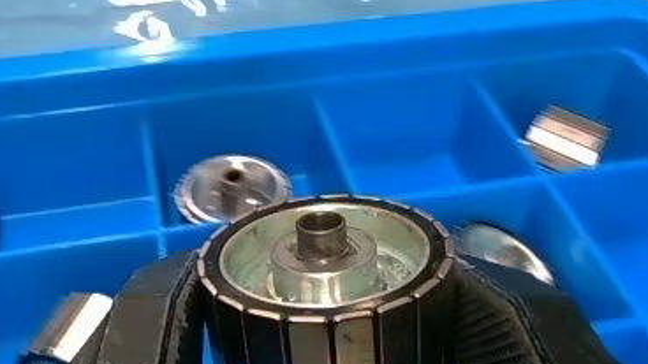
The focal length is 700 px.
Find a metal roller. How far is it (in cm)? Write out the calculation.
Position in the image: (331, 289)
Edges: (206, 320), (449, 320)
Span in the image = 449 - 206 = 243 px
Physical span ≈ 3.1 cm
Distance from the camera = focal length · physical span / span in the image = 700 · 3.1 / 243 = 8.9 cm
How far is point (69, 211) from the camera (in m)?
0.218
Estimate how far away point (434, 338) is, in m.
0.087
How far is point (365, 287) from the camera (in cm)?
8.5
